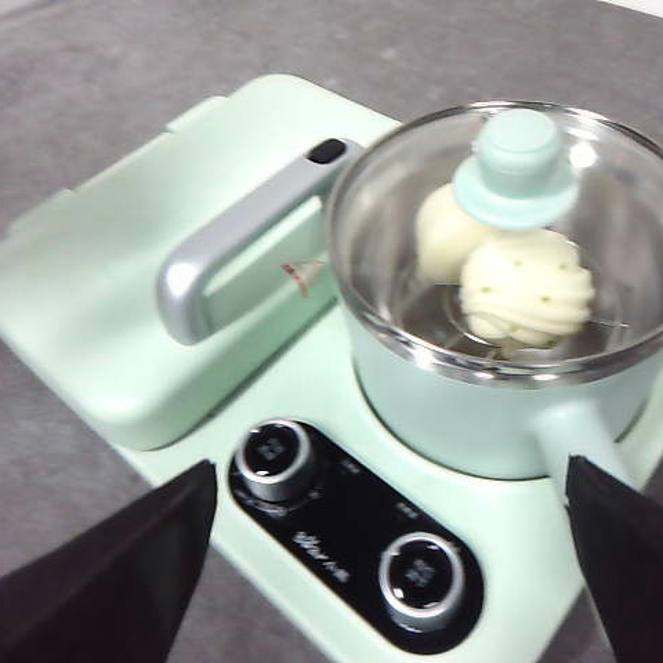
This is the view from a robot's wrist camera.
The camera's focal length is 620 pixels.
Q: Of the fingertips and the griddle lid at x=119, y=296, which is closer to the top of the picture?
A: the griddle lid at x=119, y=296
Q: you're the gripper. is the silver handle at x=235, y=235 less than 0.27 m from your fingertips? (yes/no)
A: yes
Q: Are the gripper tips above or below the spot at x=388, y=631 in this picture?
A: above
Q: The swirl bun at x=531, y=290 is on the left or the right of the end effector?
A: right
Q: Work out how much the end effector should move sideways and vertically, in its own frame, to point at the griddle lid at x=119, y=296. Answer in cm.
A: left by 14.1 cm, down by 2.9 cm
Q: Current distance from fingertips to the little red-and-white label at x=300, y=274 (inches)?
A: ~8.6 in
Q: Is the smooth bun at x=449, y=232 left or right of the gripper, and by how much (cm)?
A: right by 2.7 cm
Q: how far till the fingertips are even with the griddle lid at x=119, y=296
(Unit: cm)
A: ~20.5 cm
